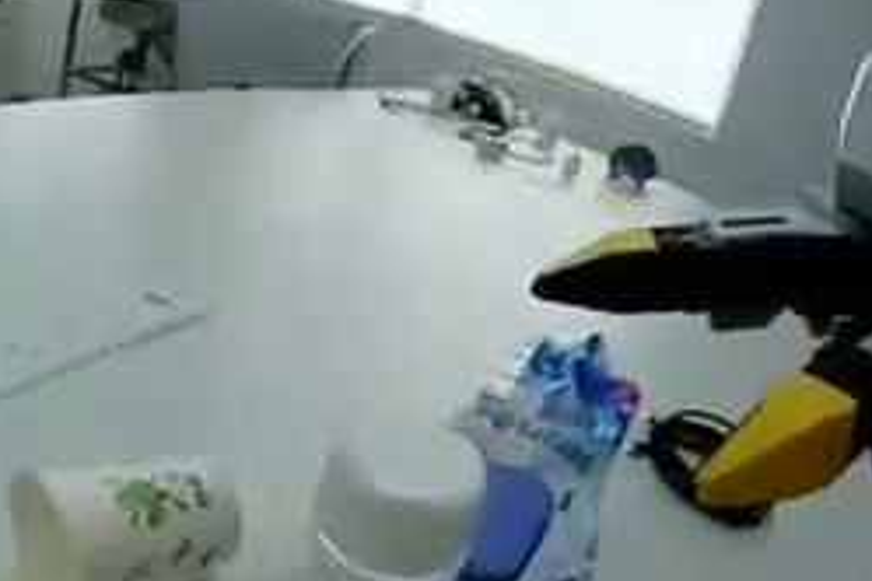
In image pixels, stepping by dx = x of the paper cup minus x of the white cap at (400, 491) moves you which way, right or left? -> left
Which horizontal direction in the camera image points from the paper cup toward the white cap at (400, 491): left or right? -> right
Which of the white cap at (400, 491) or the paper cup could a straight wire from the camera reach only using the longer length? -> the paper cup
